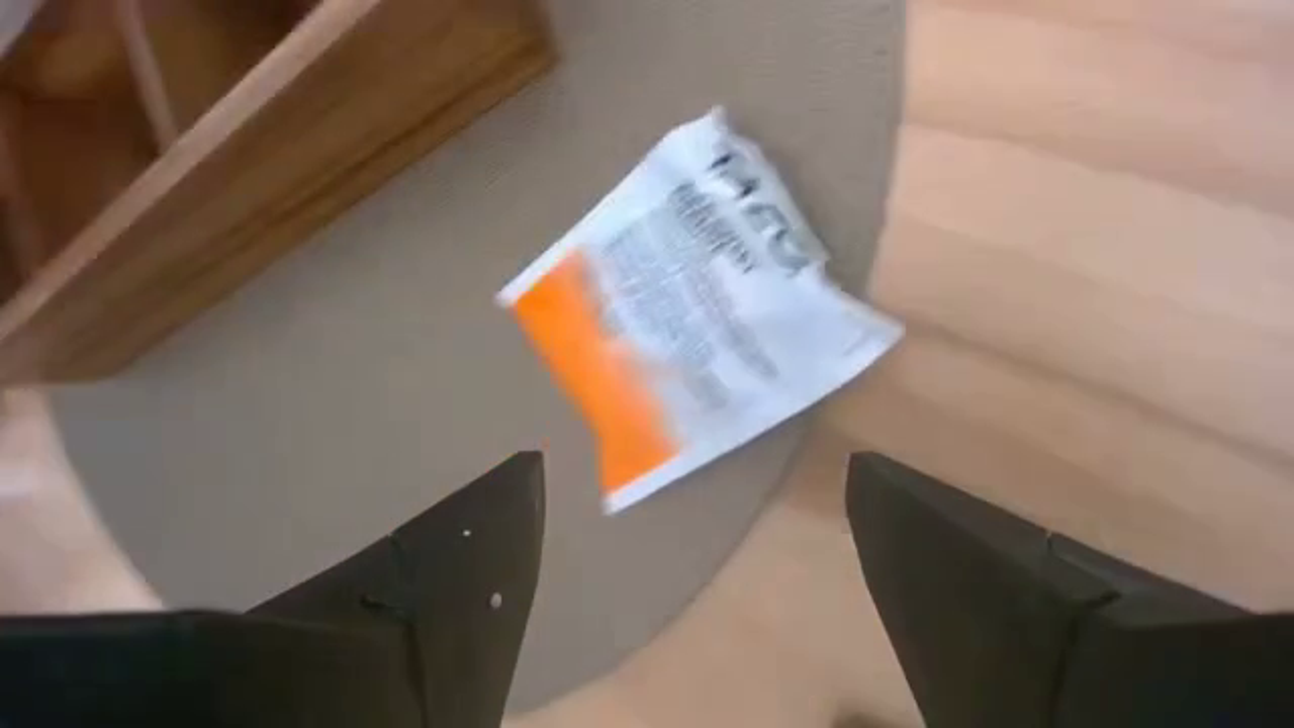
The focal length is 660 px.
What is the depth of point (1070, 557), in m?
0.07
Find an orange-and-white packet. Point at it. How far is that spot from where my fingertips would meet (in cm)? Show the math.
Where the fingertips would meet: pixel (706, 480), depth ≈ 10.9 cm
Orange-and-white packet: pixel (694, 326), depth ≈ 14.7 cm
Ahead = object depth - fingertip depth = 14.7 - 10.9 = 3.8 cm
Right of the fingertips ≈ 0.1 cm
Down from the fingertips ≈ -2.8 cm
Straight-line distance = sqrt(ahead^2 + right^2 + down^2) = sqrt(3.8^2 + 0.1^2 + (-2.8)^2) = 4.7 cm
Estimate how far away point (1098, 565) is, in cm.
6.7
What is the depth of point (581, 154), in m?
0.16
